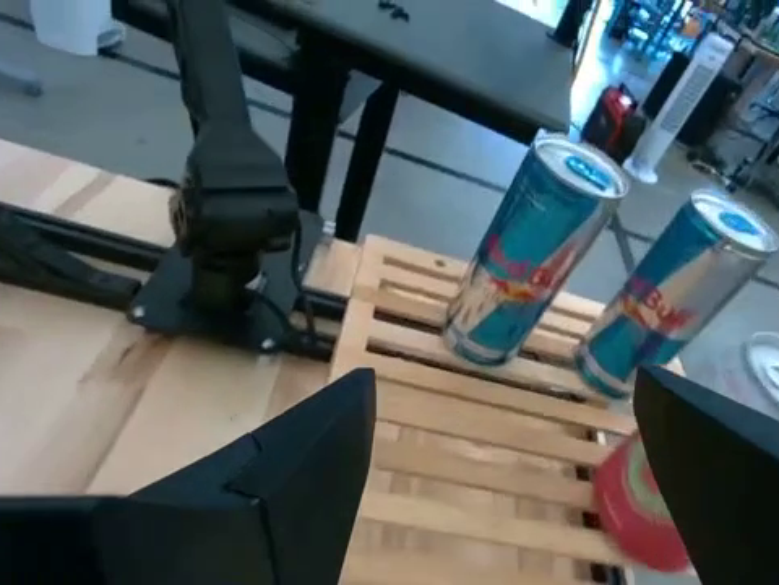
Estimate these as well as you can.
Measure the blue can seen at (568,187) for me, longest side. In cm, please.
13.9 cm.
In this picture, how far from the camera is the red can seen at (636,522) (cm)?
25.2 cm.
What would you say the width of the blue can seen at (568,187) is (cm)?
4.7 cm.
